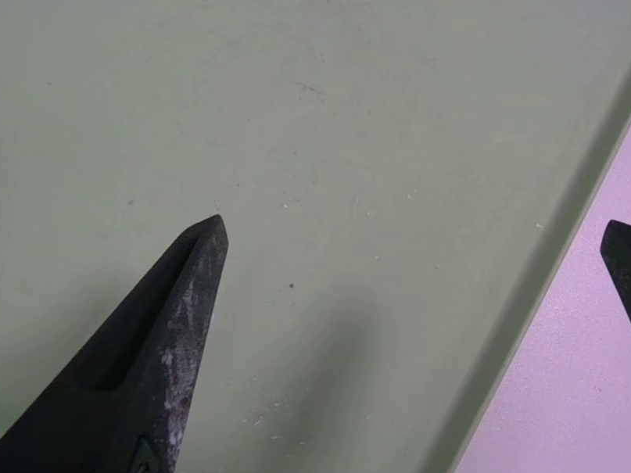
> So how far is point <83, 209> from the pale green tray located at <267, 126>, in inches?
Roughly 2.9 in.
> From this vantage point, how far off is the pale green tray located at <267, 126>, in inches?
Somewhere near 8.0 in.
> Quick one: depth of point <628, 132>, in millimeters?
Maybe 226 mm.
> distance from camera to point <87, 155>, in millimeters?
Depth: 193 mm.
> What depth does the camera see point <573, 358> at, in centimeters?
Around 20.3 cm.
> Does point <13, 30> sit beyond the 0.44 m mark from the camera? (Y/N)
N.
